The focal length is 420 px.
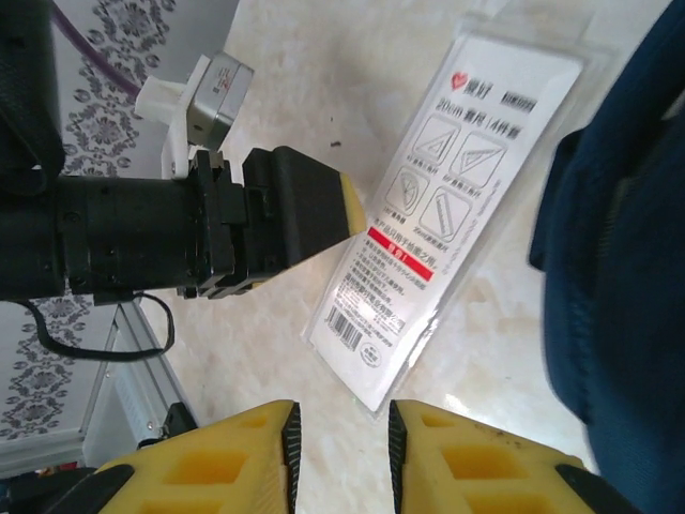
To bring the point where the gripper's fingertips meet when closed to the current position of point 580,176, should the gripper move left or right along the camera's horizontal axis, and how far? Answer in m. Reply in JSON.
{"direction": "right", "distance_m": 0.078}

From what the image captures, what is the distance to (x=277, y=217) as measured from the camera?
0.201 metres

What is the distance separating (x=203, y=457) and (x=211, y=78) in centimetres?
20.7

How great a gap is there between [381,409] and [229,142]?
11.29 inches

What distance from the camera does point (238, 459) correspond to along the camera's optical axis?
6.7 cm

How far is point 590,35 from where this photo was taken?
0.627 feet

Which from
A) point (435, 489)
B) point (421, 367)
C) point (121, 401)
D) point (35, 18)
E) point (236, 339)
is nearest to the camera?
point (435, 489)

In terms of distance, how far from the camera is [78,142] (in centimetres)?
45.0

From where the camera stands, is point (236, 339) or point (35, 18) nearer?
point (35, 18)

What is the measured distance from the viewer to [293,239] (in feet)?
0.649

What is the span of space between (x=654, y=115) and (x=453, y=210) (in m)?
0.111

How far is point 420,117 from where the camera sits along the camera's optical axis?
0.254 m

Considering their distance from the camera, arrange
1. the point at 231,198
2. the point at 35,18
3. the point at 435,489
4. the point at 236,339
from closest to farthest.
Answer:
the point at 435,489 → the point at 35,18 → the point at 231,198 → the point at 236,339

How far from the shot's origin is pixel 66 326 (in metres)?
0.551

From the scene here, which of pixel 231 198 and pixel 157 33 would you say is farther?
pixel 157 33

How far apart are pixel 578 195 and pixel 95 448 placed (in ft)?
2.315

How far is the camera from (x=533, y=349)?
0.198 meters

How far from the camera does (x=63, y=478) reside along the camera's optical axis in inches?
12.10

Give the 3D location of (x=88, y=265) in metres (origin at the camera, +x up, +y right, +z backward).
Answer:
(-0.001, -0.108, -0.178)

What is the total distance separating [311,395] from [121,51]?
39.7cm

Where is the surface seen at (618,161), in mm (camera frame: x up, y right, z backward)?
(32, 87, -132)

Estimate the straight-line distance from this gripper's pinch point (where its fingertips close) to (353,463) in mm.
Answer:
200

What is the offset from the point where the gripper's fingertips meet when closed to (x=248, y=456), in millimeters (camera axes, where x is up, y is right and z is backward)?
(4, -16, 27)

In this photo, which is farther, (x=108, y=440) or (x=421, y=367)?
(x=108, y=440)

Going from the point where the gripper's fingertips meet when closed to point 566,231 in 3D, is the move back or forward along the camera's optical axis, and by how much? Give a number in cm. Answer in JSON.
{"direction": "forward", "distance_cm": 4.7}

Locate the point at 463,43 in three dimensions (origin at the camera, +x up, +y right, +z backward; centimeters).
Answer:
(12.4, 6.9, -23.7)
